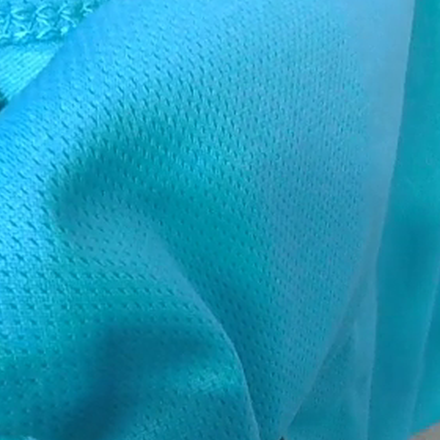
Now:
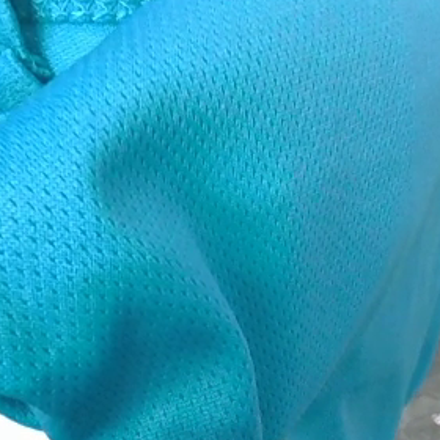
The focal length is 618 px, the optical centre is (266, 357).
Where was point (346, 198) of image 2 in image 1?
moved
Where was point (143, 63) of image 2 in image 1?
moved
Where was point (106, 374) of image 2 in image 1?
moved
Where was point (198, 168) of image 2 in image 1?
moved
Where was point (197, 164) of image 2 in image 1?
moved
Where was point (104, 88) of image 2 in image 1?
moved
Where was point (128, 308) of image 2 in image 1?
moved
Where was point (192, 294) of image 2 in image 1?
moved
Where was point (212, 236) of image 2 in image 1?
moved
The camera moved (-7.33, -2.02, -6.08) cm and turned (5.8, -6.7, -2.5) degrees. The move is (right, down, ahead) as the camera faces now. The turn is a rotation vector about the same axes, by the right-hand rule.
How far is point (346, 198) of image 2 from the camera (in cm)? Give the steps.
In image 1: it moved, so can't triangulate
Depth by eye ≈ 11.3 cm
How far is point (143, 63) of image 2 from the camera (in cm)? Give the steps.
In image 1: it moved, so can't triangulate
Depth by eye ≈ 8.9 cm
